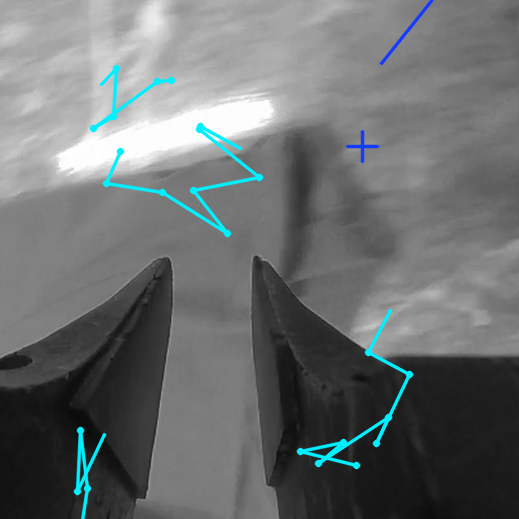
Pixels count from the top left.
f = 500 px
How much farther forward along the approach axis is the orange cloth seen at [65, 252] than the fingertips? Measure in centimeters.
6.3 cm
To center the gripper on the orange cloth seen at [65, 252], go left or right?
left
